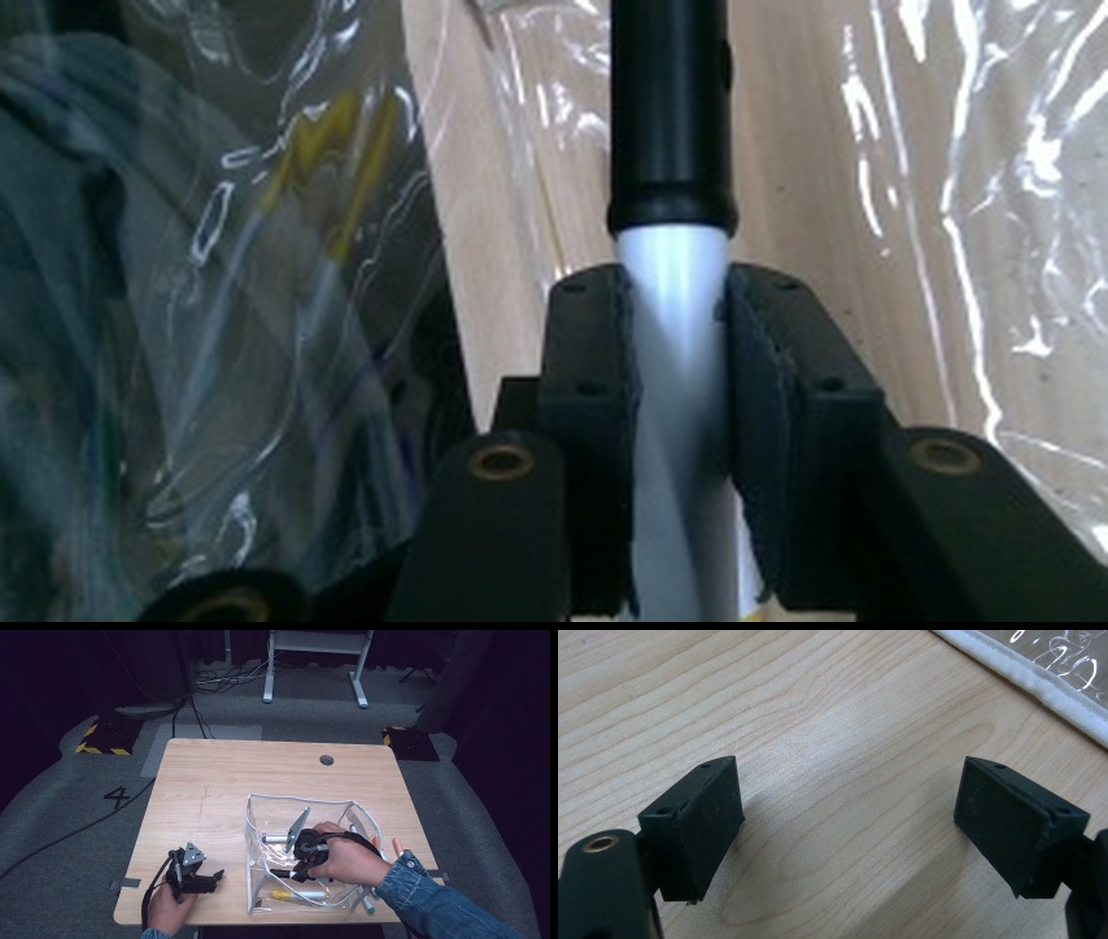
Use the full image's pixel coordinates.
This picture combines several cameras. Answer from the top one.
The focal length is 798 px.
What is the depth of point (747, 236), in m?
0.21
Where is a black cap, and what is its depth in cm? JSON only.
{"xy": [670, 74], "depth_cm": 11.2}
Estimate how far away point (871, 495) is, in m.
0.07
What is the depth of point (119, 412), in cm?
23.7
